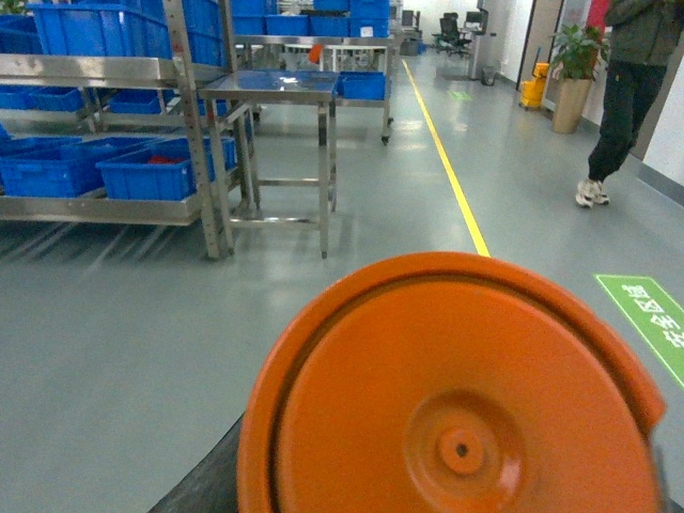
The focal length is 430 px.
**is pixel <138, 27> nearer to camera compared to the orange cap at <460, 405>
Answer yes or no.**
No.

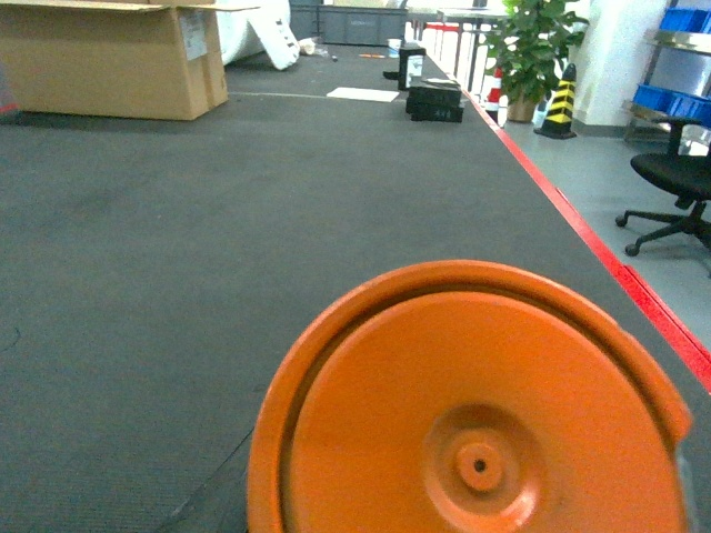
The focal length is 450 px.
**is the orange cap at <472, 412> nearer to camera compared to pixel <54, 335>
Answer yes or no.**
Yes.

